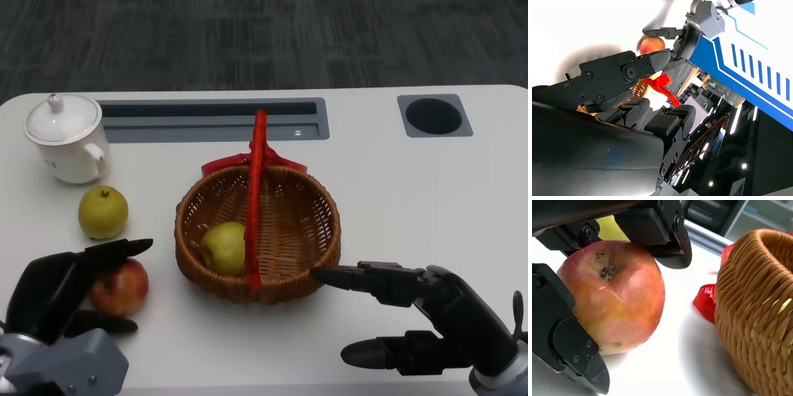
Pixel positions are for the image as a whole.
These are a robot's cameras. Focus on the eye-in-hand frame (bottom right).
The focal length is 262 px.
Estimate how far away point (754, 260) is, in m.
0.17
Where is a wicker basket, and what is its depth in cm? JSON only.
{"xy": [779, 309], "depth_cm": 14.9}
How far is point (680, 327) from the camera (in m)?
0.22
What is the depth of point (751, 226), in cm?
371.6
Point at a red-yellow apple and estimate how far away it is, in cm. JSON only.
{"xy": [617, 297], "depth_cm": 12.5}
